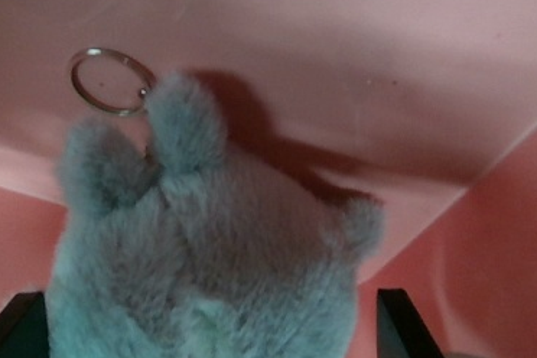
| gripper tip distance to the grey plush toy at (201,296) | 0.035 m |
